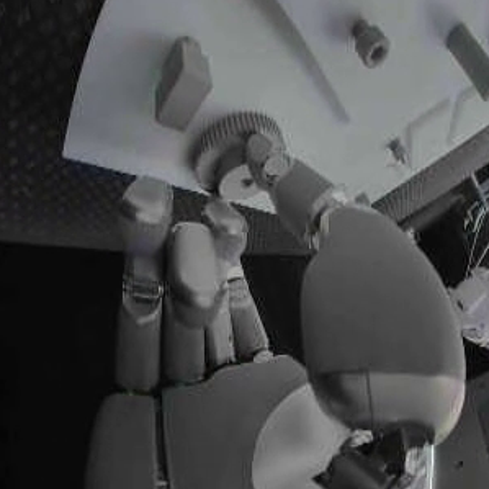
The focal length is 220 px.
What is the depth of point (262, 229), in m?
0.29
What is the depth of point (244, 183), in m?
0.14
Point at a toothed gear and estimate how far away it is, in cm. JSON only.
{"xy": [229, 133], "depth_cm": 11.4}
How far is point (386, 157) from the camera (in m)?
0.23
